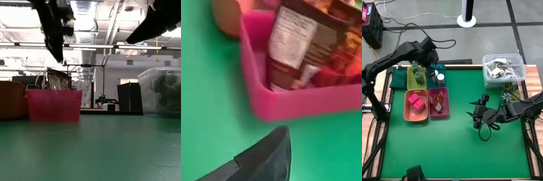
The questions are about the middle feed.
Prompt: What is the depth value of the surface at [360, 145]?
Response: 31.6 centimetres.

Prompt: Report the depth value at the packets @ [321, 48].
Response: About 28.6 centimetres.

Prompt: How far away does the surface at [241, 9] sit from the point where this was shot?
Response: Depth: 33.1 centimetres.

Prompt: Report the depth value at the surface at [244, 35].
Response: It's about 30.1 centimetres away.

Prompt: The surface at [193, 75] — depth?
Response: About 33.5 centimetres.

